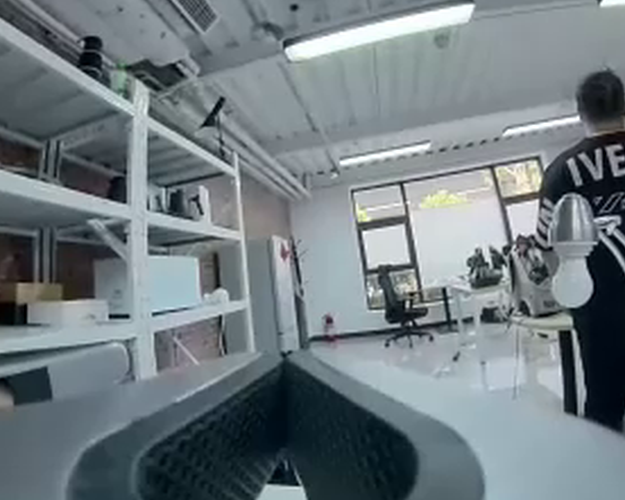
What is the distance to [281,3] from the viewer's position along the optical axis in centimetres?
190.8

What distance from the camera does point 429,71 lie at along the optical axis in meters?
2.98

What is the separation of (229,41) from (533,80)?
3416mm

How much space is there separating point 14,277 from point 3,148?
580mm

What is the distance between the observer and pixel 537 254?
1.63 m

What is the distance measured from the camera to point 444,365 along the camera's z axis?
3506mm

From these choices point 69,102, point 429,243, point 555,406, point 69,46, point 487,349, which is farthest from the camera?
point 429,243

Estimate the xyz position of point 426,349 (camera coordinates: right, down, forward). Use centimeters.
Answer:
(140.7, 125.4, 420.0)

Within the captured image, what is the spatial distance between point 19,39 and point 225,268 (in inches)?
96.11

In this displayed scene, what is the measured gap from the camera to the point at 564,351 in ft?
5.33

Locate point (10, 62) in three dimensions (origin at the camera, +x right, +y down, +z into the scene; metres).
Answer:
(-0.953, -0.548, 0.734)

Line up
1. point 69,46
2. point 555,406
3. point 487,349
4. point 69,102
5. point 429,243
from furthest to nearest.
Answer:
point 429,243
point 487,349
point 555,406
point 69,46
point 69,102

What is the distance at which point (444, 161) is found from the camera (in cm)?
516.1

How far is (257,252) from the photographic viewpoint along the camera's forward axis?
2969 mm

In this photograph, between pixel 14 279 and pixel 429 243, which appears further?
pixel 429 243

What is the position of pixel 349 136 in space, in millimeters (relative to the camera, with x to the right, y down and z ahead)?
(470, -1367, 4003)

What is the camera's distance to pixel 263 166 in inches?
161.84

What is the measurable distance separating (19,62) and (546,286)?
7.699 ft

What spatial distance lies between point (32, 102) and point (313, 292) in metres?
4.86

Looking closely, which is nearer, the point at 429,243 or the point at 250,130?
the point at 250,130

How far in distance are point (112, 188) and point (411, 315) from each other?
410.2 centimetres

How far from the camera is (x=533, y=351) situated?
3.29m

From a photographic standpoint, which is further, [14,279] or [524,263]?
[524,263]
